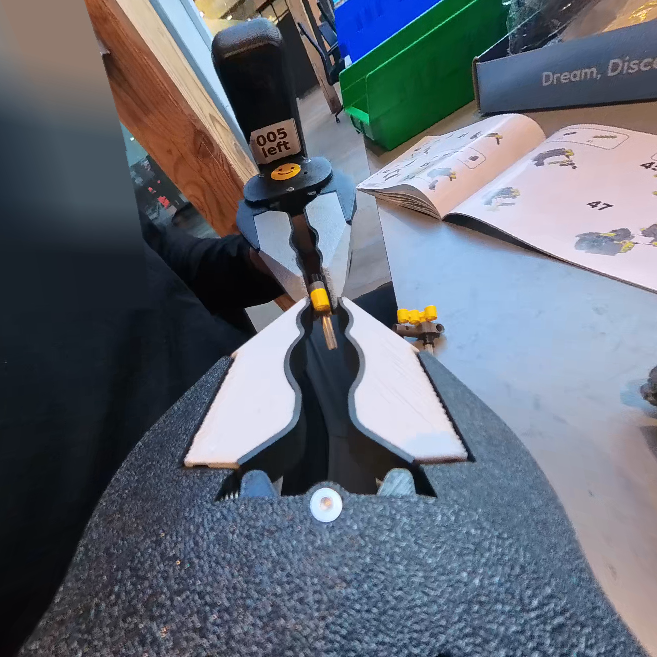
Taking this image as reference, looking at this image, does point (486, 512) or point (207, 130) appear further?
point (207, 130)

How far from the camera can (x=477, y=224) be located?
243 millimetres

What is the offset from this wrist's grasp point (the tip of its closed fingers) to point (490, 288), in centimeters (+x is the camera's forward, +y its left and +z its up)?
(4.4, -11.6, 1.4)

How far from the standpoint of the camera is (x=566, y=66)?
0.26 metres

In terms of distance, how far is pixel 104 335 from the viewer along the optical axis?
0.603 ft

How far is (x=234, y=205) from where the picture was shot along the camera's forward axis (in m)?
0.83

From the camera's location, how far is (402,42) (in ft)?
1.63

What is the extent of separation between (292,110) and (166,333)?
19.4 centimetres

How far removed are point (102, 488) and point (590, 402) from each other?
0.26 metres

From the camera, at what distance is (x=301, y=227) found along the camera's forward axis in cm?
22.7

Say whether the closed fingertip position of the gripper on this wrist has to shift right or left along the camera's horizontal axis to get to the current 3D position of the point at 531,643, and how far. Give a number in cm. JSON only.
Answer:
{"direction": "right", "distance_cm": 2.8}

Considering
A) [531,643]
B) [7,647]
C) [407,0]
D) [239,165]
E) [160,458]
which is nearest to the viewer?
[531,643]

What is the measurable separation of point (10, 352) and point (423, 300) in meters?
0.25

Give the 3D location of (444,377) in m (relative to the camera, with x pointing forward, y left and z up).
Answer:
(0.087, -0.036, -0.015)

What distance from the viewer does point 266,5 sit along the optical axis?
4277 millimetres

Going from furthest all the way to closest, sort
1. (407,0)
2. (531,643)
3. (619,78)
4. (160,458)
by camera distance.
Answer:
(407,0), (619,78), (160,458), (531,643)

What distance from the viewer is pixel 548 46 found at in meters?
0.26

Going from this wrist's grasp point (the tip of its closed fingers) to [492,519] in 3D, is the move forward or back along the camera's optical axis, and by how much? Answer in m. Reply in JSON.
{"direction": "back", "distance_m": 0.099}

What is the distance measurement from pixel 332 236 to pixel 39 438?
0.622 ft

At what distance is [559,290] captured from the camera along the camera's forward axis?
172 mm

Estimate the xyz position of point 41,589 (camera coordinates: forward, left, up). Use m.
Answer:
(0.127, 0.132, -0.121)

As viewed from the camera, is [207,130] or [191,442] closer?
[191,442]

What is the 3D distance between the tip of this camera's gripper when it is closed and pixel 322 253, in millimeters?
34

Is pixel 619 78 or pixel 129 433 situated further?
pixel 619 78

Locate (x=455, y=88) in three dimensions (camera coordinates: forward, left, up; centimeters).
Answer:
(39.5, -18.2, 34.5)

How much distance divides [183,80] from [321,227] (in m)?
0.81

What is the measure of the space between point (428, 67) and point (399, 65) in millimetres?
42
